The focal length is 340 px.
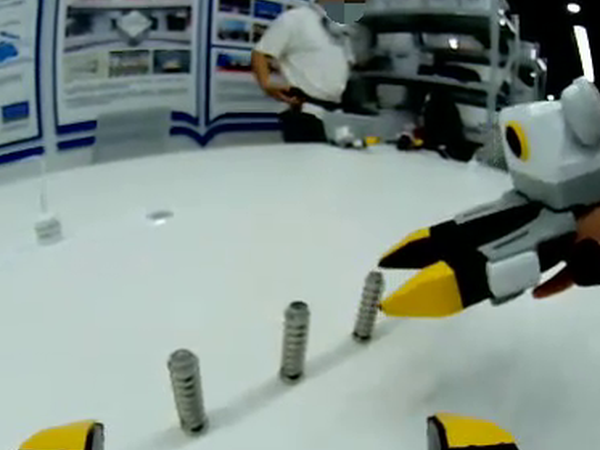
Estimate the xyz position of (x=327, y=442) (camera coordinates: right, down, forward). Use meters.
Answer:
(0.019, 0.122, 0.165)

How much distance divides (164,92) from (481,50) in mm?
3273

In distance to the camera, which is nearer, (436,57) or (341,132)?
(341,132)

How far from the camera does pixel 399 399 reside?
0.20m

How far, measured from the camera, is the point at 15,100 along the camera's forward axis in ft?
4.48

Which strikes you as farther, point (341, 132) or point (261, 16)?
point (261, 16)

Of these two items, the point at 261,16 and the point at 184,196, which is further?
the point at 261,16

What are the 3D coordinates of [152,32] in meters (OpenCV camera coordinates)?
(-0.891, -1.267, 1.789)

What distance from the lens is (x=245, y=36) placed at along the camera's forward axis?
2.23 meters

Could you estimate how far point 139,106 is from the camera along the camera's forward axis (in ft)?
6.32

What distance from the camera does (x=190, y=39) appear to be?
197.6 cm

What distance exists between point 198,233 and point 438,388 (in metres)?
0.34

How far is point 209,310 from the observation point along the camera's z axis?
0.903ft

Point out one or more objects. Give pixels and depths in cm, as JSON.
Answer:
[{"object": "springs", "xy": [295, 339], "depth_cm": 19.9}]

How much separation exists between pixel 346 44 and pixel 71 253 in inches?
67.96

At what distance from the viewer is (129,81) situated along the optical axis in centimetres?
182.0

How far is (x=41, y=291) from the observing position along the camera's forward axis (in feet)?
0.88

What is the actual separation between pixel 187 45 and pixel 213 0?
1.314 feet
